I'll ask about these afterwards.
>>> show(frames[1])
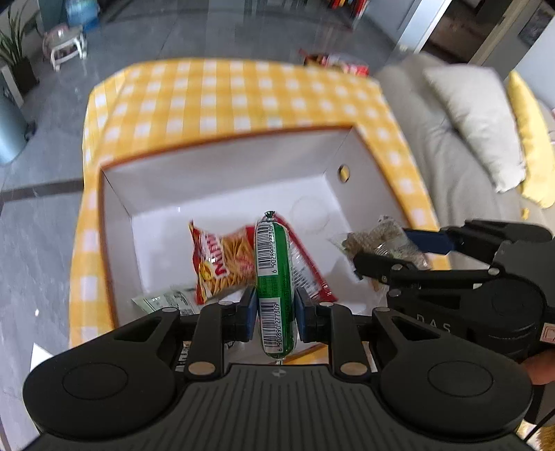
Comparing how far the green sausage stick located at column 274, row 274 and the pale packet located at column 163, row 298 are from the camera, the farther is the pale packet.
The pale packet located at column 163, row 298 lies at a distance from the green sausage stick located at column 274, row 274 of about 5.4 inches.
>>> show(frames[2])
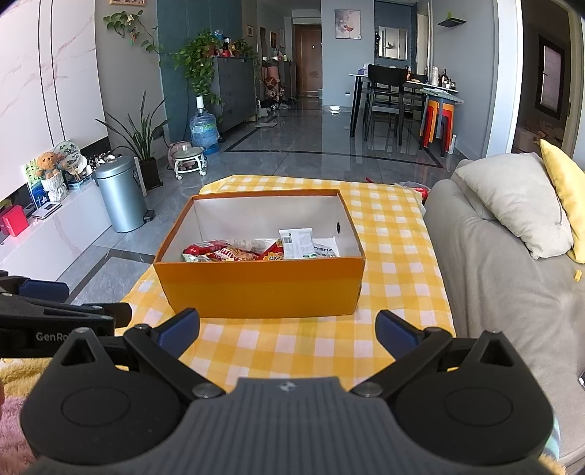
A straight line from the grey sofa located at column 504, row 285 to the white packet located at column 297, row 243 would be 18.9 inches long.
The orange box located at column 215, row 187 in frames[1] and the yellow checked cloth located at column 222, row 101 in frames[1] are 8.0 inches apart.
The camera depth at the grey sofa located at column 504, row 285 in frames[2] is 18.6 inches.
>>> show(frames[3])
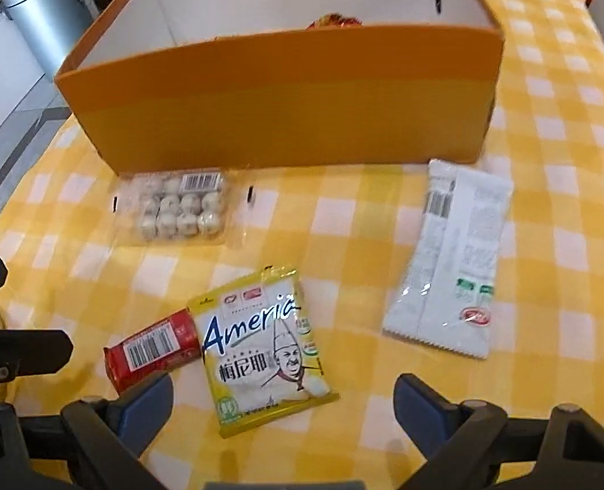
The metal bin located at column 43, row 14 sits 41.4 inches from the camera.
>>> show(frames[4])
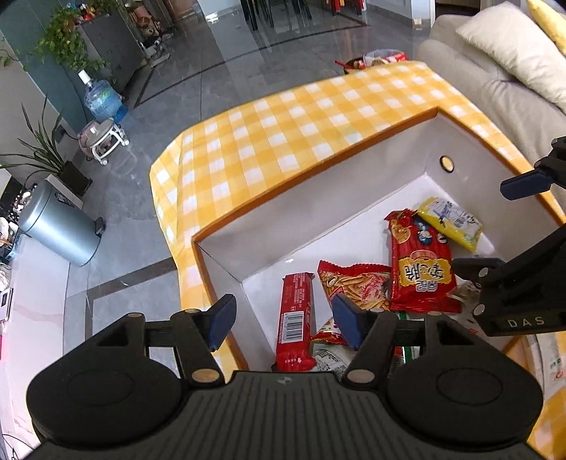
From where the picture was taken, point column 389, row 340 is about 3.0 inches away.
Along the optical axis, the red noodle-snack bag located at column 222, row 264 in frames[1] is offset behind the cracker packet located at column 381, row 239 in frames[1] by 2.9 inches.
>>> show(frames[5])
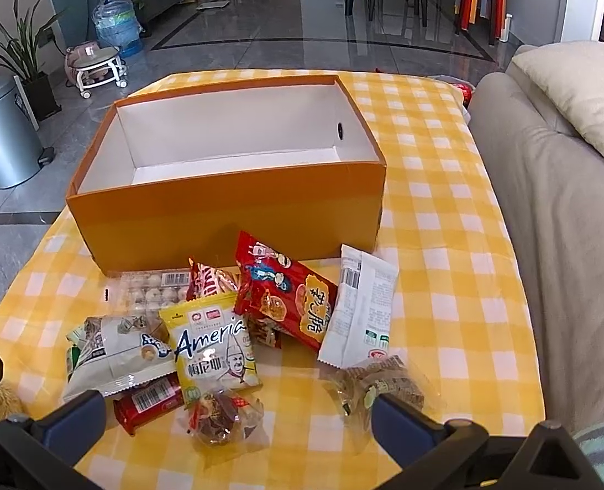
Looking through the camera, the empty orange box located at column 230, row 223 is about 15.1 inches away.
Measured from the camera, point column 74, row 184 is 14.1 inches away.
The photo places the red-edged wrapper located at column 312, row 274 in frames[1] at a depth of 9.4 inches.
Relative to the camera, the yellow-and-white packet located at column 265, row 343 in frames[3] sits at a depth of 9.0 inches.
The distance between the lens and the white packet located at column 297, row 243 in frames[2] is 19.2 inches.
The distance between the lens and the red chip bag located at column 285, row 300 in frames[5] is 13.1 inches.
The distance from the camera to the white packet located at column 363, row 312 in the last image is 14.5 inches.
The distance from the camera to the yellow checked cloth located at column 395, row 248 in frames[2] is 21.7 inches.
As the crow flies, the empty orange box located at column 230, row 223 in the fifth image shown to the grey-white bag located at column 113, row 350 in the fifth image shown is 6.3 inches.
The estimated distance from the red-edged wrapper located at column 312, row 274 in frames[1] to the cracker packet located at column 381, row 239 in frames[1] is 3.2 inches.
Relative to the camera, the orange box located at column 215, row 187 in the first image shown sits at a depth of 12.6 inches.
